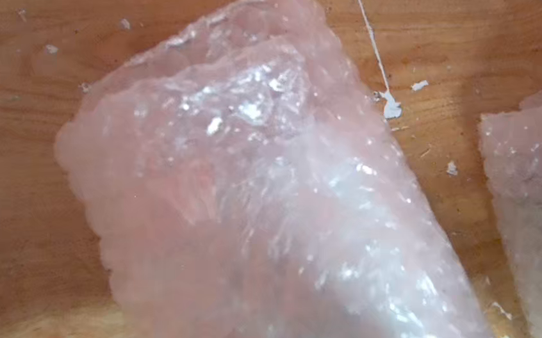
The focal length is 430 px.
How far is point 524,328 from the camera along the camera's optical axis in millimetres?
206

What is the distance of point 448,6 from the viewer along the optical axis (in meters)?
0.214

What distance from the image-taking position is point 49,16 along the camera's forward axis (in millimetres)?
173

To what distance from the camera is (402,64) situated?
0.204 meters

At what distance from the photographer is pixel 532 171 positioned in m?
0.161

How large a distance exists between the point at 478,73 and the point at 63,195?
197 mm

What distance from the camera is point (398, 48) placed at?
204mm

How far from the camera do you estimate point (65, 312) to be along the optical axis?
0.540 ft

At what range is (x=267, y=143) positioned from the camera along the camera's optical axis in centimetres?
11.2

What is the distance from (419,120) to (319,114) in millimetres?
107

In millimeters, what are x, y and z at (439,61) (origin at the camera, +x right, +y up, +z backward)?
(88, 53, -209)

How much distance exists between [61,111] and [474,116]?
18.6 cm

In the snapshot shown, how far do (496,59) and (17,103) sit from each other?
0.220 meters

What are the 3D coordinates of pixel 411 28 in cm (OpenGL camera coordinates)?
(7.2, 6.7, -20.7)

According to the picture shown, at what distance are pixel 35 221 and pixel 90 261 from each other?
0.86 inches

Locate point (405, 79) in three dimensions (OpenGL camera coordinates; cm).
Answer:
(6.8, 4.2, -20.3)

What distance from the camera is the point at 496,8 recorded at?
0.725ft

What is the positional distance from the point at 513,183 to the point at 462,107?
5.3cm
